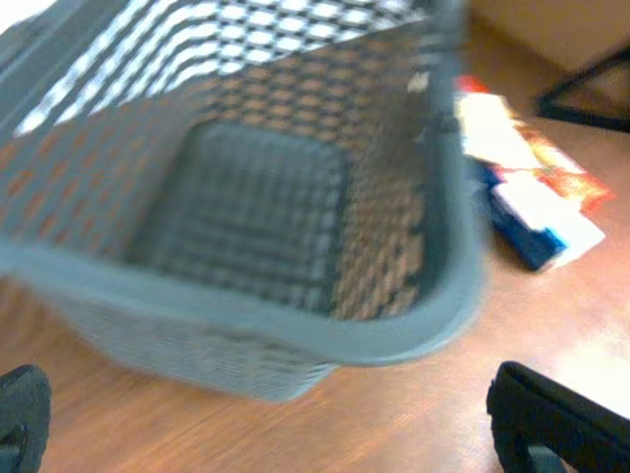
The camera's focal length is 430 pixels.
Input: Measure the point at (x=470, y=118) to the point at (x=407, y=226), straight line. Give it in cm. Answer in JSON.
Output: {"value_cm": 41.9}
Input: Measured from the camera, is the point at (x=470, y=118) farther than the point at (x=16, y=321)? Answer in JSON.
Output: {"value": true}
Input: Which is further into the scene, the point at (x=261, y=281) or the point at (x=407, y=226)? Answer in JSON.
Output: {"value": "point at (x=261, y=281)"}
